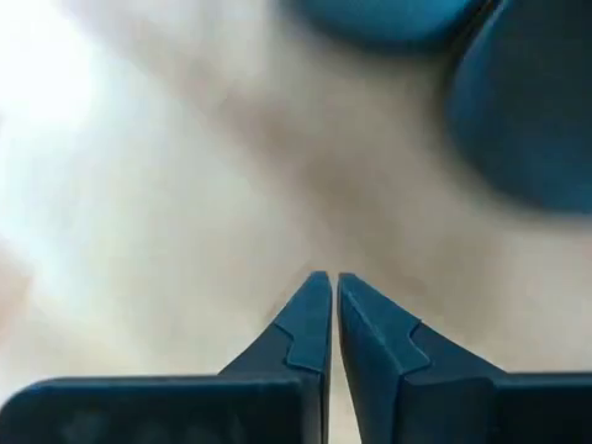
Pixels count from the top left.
In this image, is pixel x=88, y=131 over 0.25 metres away from the camera?
nope
For this photo, is pixel x=566, y=190 or pixel x=63, y=290 closer to the camera?
pixel x=566, y=190
Please tell me the depth of pixel x=454, y=88 as seen from the camera.
approx. 0.136 metres
Give me the range from the camera to pixel x=72, y=267.
approx. 0.162 metres
Work out how far pixel x=119, y=322 is from the camera's viewpoint.
approx. 0.161 metres
Roughly how far is pixel x=72, y=267 from pixel x=454, y=88 in the actual scene?
approx. 0.159 metres
i need the depth for pixel x=120, y=228
approx. 0.159 metres
